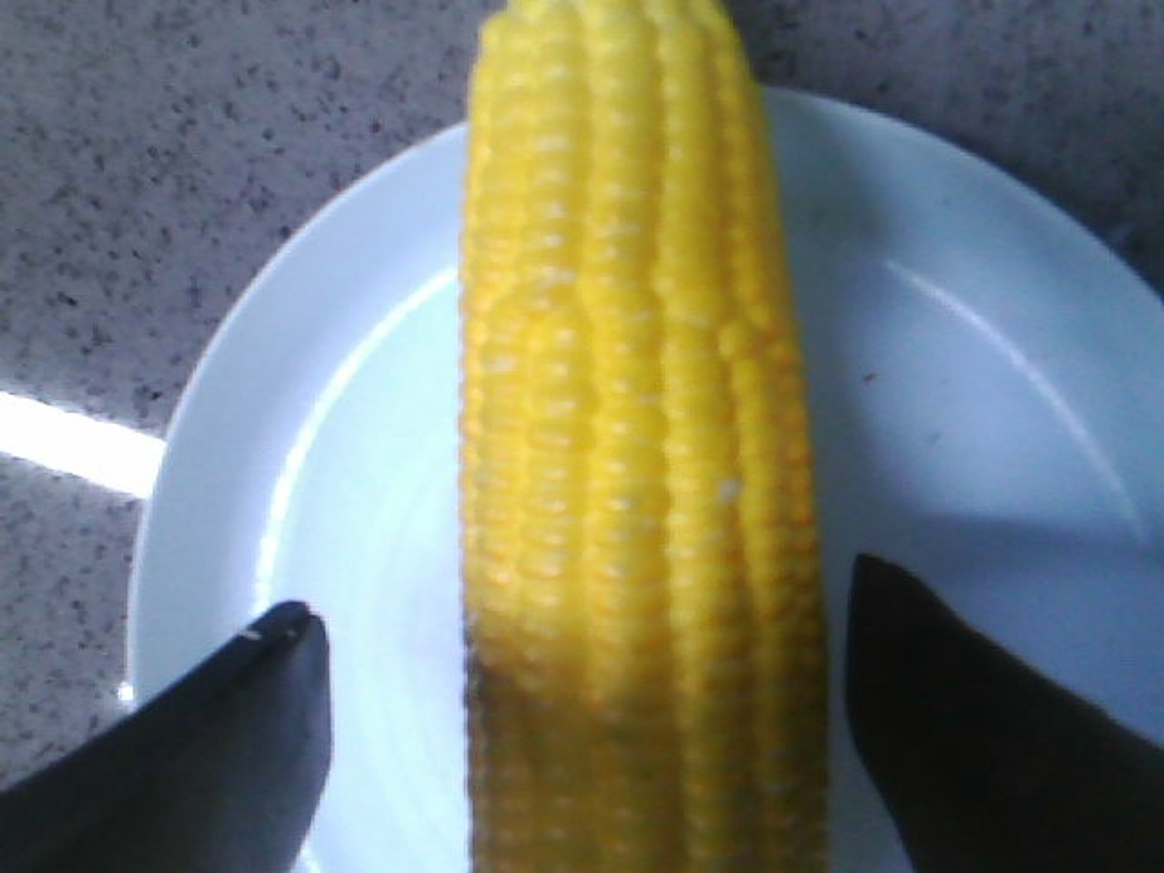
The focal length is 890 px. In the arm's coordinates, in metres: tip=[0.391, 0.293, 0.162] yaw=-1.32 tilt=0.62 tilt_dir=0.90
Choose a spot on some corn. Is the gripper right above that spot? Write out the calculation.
Corn: pixel (644, 626)
Spot straight below the gripper: (599, 661)
Offset right in the image ≈ 0.013 m
Offset up in the image ≈ 0.006 m
Image right, in the arm's axes = (cos(yaw), sin(yaw)) = (cos(-1.32), sin(-1.32)) = (0.248, -0.969)
Image up, in the arm's axes = (-sin(yaw), cos(yaw)) = (0.969, 0.248)
Move = offset right × image right + offset up × image up = 0.013 × (0.248, -0.969) + 0.006 × (0.969, 0.248) = (0.009, -0.011) m
New position = tip + move = (0.391, 0.293) + (0.009, -0.011) = (0.400, 0.282) m
Length of the move = √(0.009² + (-0.011)²) = 0.014 m
Lined up (within 0.02 m)? 0.014 < 0.02, so yes
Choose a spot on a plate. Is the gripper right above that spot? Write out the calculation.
Plate: pixel (984, 344)
Spot straight below the gripper: (599, 661)
Offset right in the image ≈ 0.049 m
Offset up in the image ≈ 0.041 m
Image right, in the arm's axes = (cos(yaw), sin(yaw)) = (cos(-1.32), sin(-1.32)) = (0.248, -0.969)
Image up, in the arm's axes = (-sin(yaw), cos(yaw)) = (0.969, 0.248)
Move = offset right × image right + offset up × image up = 0.049 × (0.248, -0.969) + 0.041 × (0.969, 0.248) = (0.052, -0.037) m
New position = tip + move = (0.391, 0.293) + (0.052, -0.037) = (0.443, 0.256) m
Length of the move = √(0.052² + (-0.037)²) = 0.064 m
Lined up (within 0.02 m)? 0.064 ≥ 0.02, so no
